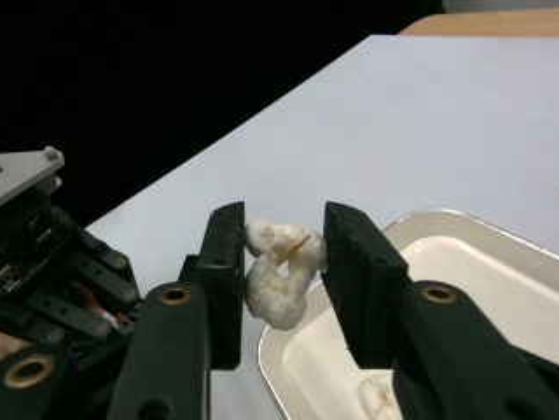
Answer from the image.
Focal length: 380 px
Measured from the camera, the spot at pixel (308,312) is 9 inches away.
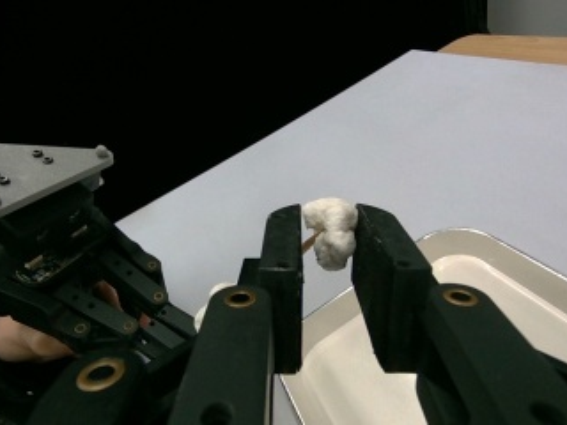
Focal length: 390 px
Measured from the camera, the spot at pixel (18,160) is 7 inches away.
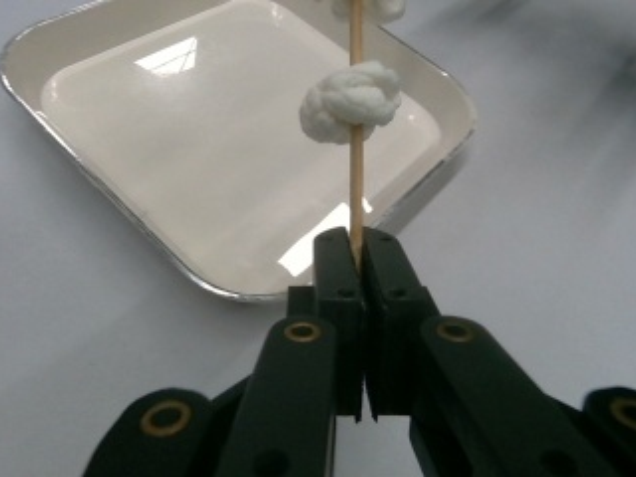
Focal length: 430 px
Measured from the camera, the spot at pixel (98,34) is 7 inches away.
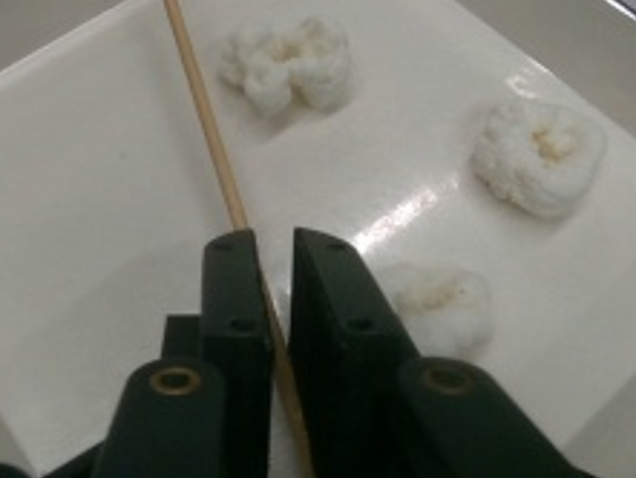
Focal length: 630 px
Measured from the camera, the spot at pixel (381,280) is 5 inches away.
